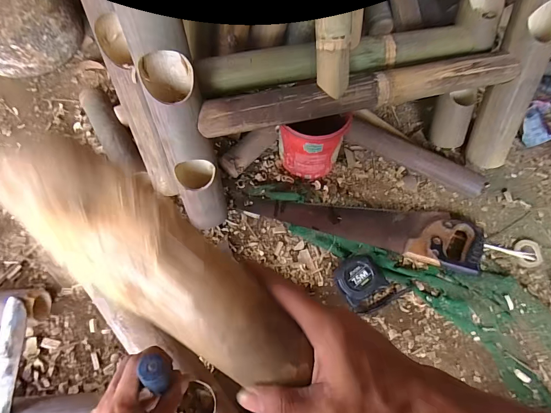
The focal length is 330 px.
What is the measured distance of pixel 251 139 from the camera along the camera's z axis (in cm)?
69.9

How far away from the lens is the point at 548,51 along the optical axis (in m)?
0.538

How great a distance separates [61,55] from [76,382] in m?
0.743

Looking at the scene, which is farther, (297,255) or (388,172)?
(388,172)

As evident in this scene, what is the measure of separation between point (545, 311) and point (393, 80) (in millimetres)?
522

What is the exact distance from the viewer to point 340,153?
75.9 centimetres

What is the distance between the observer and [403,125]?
79.1 cm

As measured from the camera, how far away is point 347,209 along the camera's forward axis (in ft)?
2.254

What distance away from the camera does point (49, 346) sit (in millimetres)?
591

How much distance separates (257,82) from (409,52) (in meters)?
0.299

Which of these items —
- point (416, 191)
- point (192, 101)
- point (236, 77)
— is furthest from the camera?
point (416, 191)

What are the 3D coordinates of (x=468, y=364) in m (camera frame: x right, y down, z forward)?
(0.354, 0.289, 0.595)

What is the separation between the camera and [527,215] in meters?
0.689

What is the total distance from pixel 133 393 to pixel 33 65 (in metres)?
0.824

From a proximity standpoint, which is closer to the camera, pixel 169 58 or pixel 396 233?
pixel 169 58

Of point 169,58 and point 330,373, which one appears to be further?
point 169,58

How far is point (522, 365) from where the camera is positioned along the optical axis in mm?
584

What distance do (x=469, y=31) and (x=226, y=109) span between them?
1.543 ft

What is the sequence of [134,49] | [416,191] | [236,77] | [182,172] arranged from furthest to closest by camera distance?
[416,191], [182,172], [236,77], [134,49]

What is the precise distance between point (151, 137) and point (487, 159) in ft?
2.268

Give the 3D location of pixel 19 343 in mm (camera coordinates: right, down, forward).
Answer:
(-406, 217, 524)

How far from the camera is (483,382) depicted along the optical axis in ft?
1.913

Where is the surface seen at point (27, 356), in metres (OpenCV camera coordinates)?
(-0.436, 0.264, 0.582)
